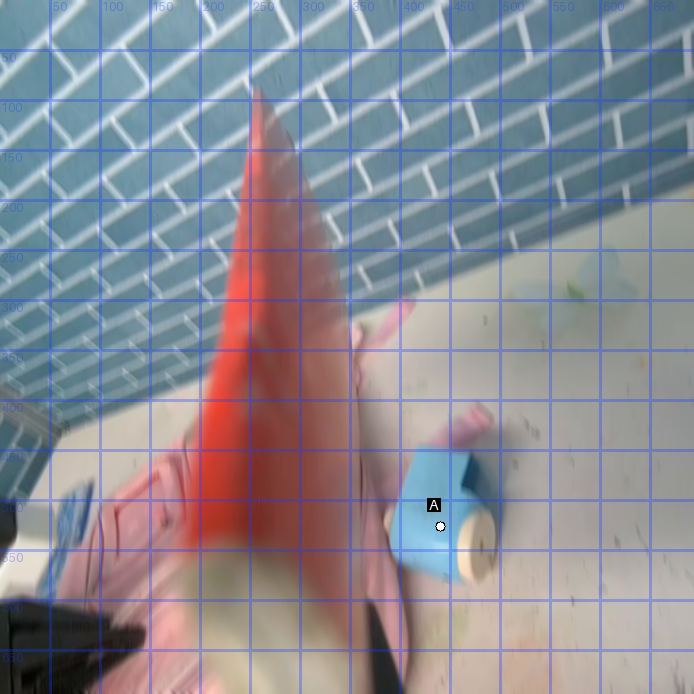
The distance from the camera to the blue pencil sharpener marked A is thirteen inches.
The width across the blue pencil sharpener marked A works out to three inches.
